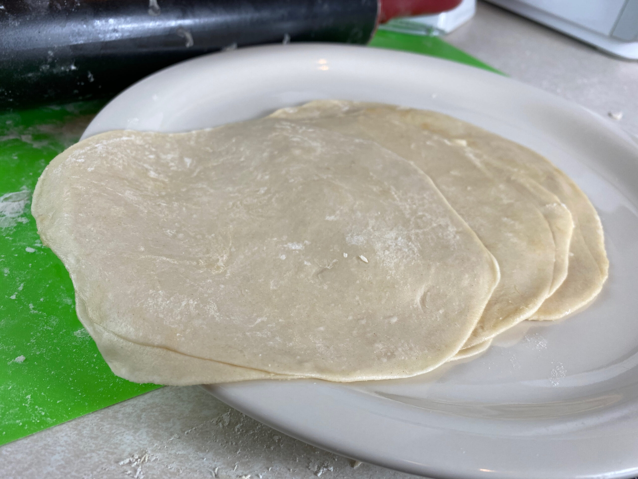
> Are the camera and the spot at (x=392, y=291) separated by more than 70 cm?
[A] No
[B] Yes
A
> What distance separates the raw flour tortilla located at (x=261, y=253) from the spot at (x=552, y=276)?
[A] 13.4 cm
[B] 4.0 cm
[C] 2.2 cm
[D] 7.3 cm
A
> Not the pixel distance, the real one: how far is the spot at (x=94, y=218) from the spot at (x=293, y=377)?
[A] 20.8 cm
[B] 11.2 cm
B
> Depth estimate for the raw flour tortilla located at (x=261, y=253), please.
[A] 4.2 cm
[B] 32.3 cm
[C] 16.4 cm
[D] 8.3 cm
B
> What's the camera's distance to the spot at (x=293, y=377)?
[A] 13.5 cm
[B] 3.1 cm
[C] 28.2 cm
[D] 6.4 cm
C
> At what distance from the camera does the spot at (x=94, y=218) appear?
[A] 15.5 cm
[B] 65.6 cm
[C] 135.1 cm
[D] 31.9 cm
D
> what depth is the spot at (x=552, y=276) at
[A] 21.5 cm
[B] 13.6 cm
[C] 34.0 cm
C
